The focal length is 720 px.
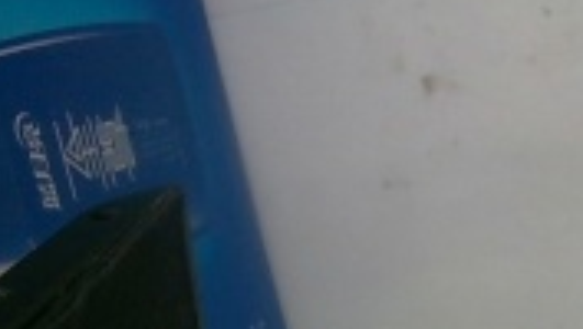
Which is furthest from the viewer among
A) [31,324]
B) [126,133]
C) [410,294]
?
[410,294]

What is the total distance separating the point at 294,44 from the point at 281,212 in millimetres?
67

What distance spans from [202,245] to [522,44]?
13.6 centimetres

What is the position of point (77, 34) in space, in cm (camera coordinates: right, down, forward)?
(-5.2, -3.3, 19.4)

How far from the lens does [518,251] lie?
0.273 metres

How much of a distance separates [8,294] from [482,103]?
21.9cm

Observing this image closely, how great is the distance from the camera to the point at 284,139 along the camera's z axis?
0.948 ft

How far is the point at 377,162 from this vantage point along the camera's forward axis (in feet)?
0.924

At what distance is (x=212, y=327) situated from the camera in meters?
0.235

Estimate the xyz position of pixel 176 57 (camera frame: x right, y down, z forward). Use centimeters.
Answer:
(-3.6, -3.5, 25.0)

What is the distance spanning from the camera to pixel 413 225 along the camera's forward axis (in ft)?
0.925

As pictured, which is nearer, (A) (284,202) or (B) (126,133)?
(B) (126,133)

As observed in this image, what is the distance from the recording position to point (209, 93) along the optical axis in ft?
0.892

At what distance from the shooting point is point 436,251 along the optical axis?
281 millimetres

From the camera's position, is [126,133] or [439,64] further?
[439,64]

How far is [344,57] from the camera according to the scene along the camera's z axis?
278 millimetres

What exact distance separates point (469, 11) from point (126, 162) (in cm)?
13.7

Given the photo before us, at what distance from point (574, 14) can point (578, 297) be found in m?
0.112

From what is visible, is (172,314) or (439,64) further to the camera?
(439,64)

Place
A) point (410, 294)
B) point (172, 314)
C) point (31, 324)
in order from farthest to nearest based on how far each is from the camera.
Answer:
1. point (410, 294)
2. point (172, 314)
3. point (31, 324)

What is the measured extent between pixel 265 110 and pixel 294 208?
4.1cm

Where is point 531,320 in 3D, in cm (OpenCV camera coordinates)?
(9.7, 6.3, 27.6)

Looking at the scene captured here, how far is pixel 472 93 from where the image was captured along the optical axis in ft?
0.880
